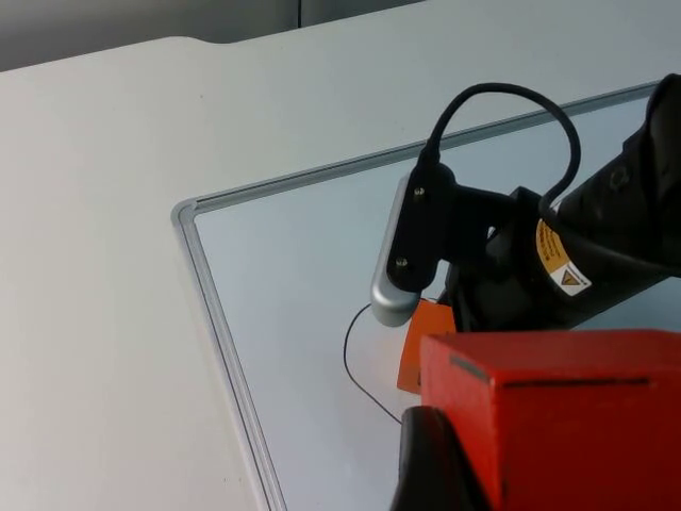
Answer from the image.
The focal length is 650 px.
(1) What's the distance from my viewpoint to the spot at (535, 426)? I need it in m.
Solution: 0.089 m
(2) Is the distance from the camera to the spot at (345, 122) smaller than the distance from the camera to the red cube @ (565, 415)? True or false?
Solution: False
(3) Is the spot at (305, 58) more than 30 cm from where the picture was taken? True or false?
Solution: True
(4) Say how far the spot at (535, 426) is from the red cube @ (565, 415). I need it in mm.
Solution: 4 mm
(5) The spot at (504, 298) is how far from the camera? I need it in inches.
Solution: 13.6 in
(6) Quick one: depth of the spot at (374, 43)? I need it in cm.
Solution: 69.3 cm
